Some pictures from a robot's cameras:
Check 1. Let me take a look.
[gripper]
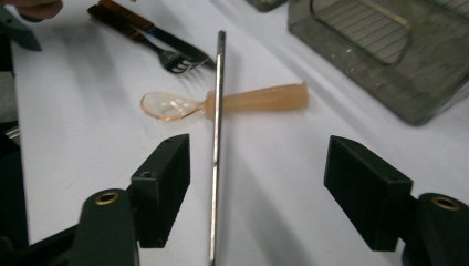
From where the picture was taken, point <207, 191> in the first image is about 16.2 centimeters away.
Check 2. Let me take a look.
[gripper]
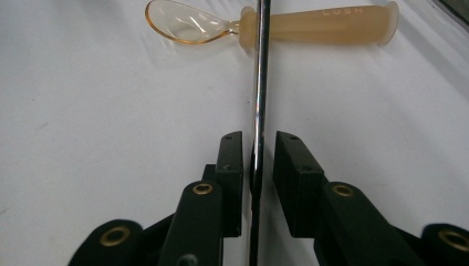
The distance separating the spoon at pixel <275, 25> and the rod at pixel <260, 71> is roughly 4.3 centimeters.
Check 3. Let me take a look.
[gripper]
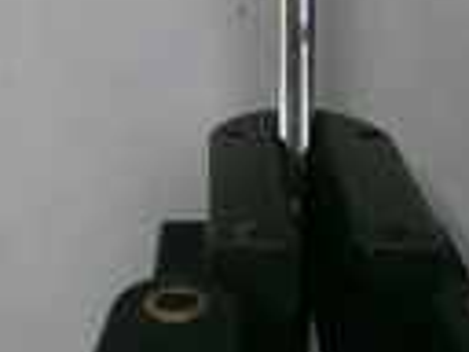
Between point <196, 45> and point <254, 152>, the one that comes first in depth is point <254, 152>.
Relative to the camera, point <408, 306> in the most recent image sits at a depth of 7.3 centimeters.
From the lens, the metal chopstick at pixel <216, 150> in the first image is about 17.4 centimeters away.
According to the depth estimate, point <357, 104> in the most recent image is 11.6 centimeters from the camera.
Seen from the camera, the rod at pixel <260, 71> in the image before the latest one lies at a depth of 10.1 centimeters.
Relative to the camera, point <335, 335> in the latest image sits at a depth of 8.0 centimeters.
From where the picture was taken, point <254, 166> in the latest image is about 8.7 centimeters away.
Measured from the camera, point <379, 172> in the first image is 7.2 centimeters away.
